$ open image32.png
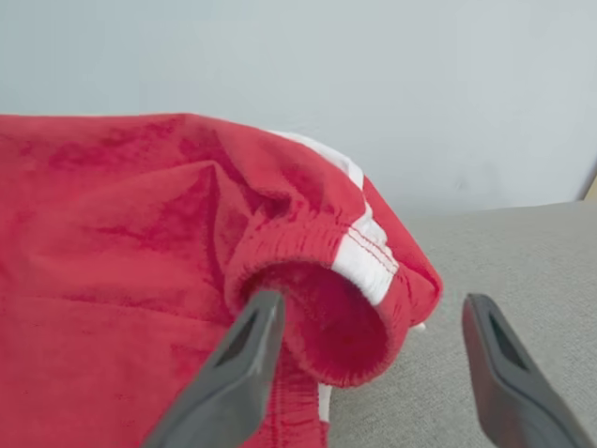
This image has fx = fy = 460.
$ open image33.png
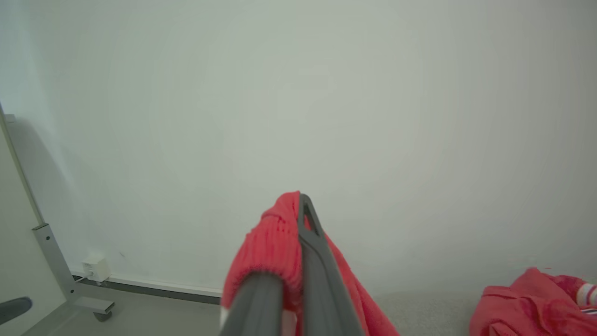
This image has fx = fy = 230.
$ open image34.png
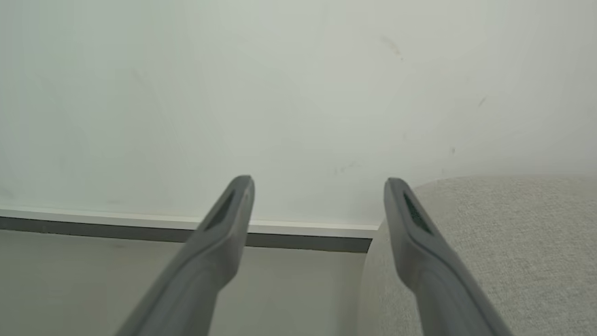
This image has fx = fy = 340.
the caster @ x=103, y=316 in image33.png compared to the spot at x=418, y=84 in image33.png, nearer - The spot at x=418, y=84 in image33.png.
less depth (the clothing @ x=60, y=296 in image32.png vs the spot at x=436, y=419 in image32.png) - The clothing @ x=60, y=296 in image32.png.
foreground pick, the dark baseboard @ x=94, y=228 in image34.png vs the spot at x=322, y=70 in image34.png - The spot at x=322, y=70 in image34.png.
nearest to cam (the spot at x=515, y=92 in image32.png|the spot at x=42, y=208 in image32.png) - The spot at x=42, y=208 in image32.png.
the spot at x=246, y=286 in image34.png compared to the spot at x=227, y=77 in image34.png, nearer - The spot at x=227, y=77 in image34.png.
